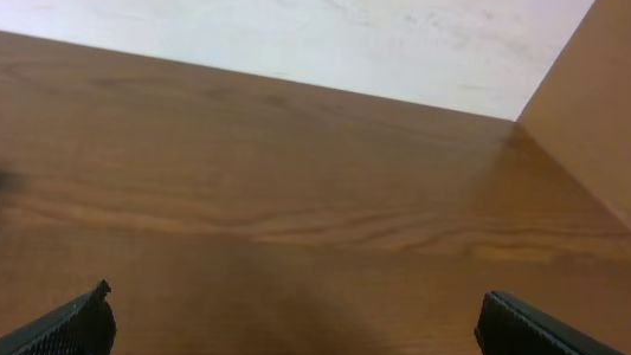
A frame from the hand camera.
Prompt: Is the wooden side panel at 616,126 less than 40 centimeters out from the lens?
(a) No
(b) Yes
Response: (a)

Prompt: Of point 126,77 and the pale wall at 330,25, which sits deeper in the scene?
(a) the pale wall at 330,25
(b) point 126,77
Response: (a)

Prompt: Between point 396,328 and point 277,152, what's closest to the camera?
(a) point 277,152
(b) point 396,328
Response: (b)

Prompt: What's the camera depth reading for point 243,201?
(a) 61.5 centimeters
(b) 36.2 centimeters
(c) 104.5 centimeters
(d) 177.6 centimeters
Response: (b)

Prompt: Point 346,214 and point 613,243: which is further from the camera?
(a) point 346,214
(b) point 613,243
Response: (b)

Prompt: Compute the norm of the vector from point 396,328 to the wooden side panel at 616,126.
(a) 78.0 centimeters
(b) 49.0 centimeters
Response: (b)

Prompt: Point 1,134 to the pale wall at 330,25, how far?
(a) 24.8 centimeters
(b) 43.8 centimeters
Response: (b)

Prompt: What's the straight distance from point 346,214 over to point 277,152?
(a) 31.4 centimeters
(b) 19.0 centimeters
(c) 7.0 centimeters
(d) 11.6 centimeters
Response: (d)

